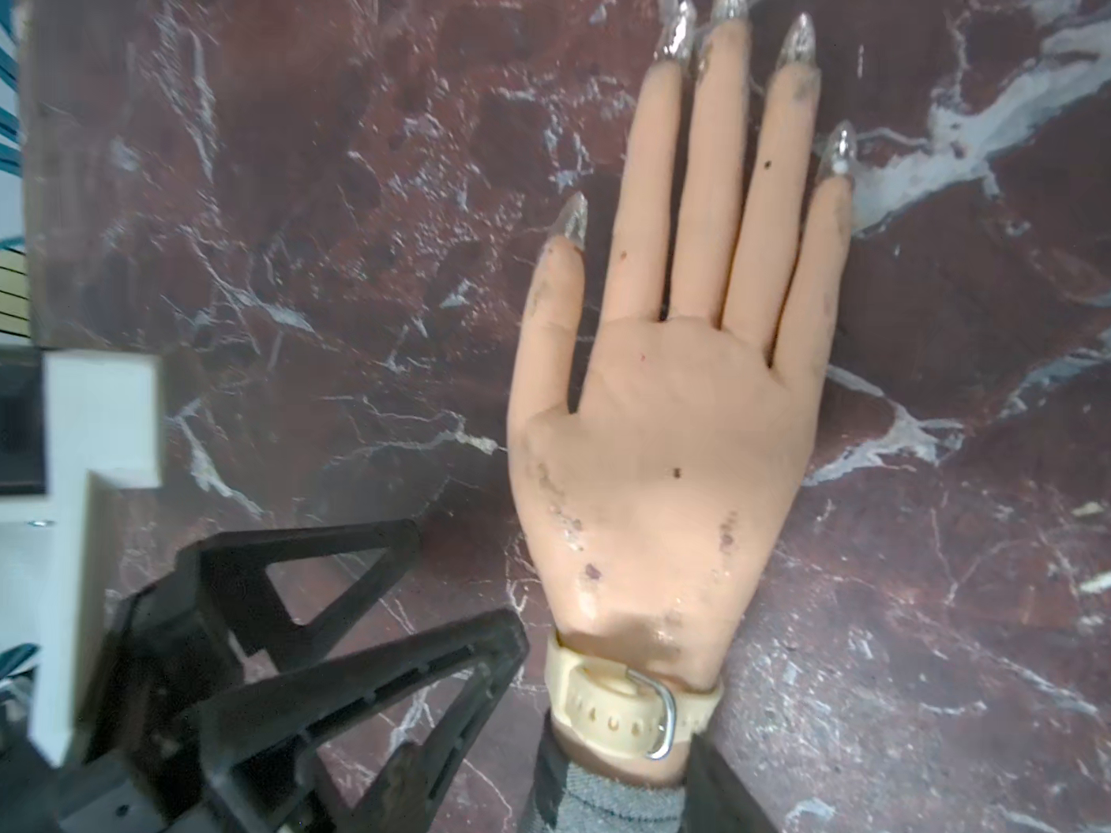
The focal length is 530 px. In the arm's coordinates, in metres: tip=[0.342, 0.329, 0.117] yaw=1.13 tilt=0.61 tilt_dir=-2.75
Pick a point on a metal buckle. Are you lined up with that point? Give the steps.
Metal buckle: pixel (666, 696)
Where the gripper would land if lowered straight down: (652, 648)
Error right in the picture ~ 0.004 m
Error up in the picture ~ -0.011 m
Picture right, in the arm's axes = (cos(yaw), sin(yaw)) = (cos(1.13), sin(1.13)) = (0.427, 0.904)
Picture up, in the arm's axes = (-sin(yaw), cos(yaw)) = (-0.904, 0.427)
Move = error right * picture right + error up * picture up = 0.004 * (0.427, 0.904) + (-0.011) * (-0.904, 0.427) = (0.012, -0.001) m
Goal = tip + move = (0.342, 0.329) + (0.012, -0.001) = (0.354, 0.328) m
Distance to move = sqrt(0.012**2 + (-0.001)**2) = 0.012 m
Lined up (within 0.02 m)? 0.012 < 0.02, so yes
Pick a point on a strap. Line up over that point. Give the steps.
Strap: pixel (619, 708)
Where the gripper would land if lowered straight down: (652, 648)
Error right in the picture ~ -0.007 m
Error up in the picture ~ -0.014 m
Picture right, in the arm's axes = (cos(yaw), sin(yaw)) = (cos(1.13), sin(1.13)) = (0.427, 0.904)
Picture up, in the arm's axes = (-sin(yaw), cos(yaw)) = (-0.904, 0.427)
Move = error right * picture right + error up * picture up = -0.007 * (0.427, 0.904) + (-0.014) * (-0.904, 0.427) = (0.010, -0.012) m
Goal = tip + move = (0.342, 0.329) + (0.010, -0.012) = (0.352, 0.317) m
Distance to move = sqrt(0.010**2 + (-0.012)**2) = 0.016 m
Lined up before moving (within 0.02 m)? 0.016 < 0.02, so yes
